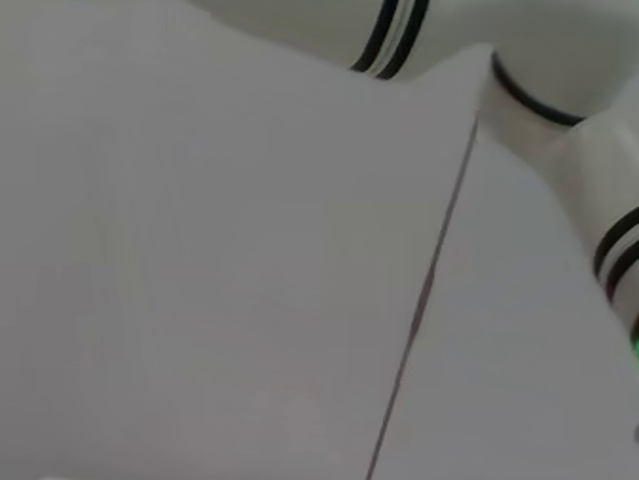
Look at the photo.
Operator: I want to know how far the surface at 552,257 is from the camera.
Robot: 30.8 inches
Operator: Tell me how far into the scene the surface at 313,456 sits, measured from the camera.
Robot: 31.2 inches
Operator: Tell me the distance from the camera to the surface at 272,95.
Robot: 29.8 inches
